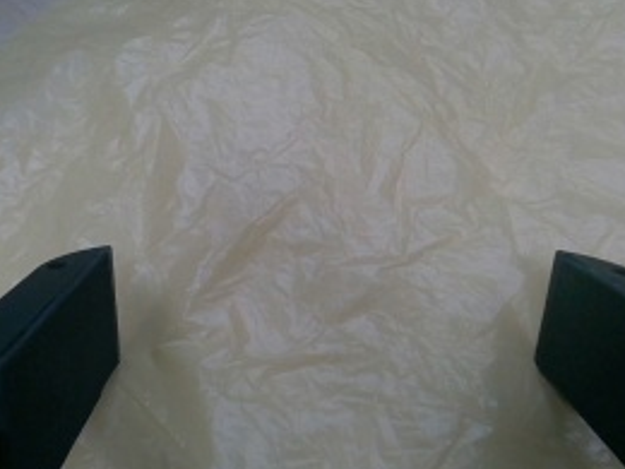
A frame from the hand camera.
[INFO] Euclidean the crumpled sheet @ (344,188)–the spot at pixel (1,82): 9 centimetres.
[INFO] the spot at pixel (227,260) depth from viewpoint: 11 centimetres.
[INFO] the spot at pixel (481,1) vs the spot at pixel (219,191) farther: The spot at pixel (481,1).
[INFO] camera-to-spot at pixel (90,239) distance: 11 centimetres.
